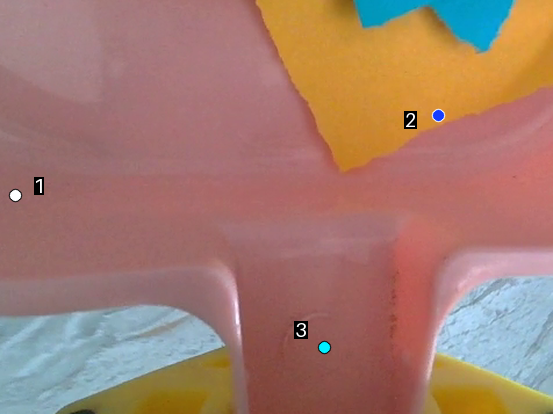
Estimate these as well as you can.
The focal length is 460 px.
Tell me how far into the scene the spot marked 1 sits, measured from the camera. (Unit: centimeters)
7.2
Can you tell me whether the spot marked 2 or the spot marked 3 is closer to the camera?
spot marked 3
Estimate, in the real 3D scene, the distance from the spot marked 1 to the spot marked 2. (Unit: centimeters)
7.1
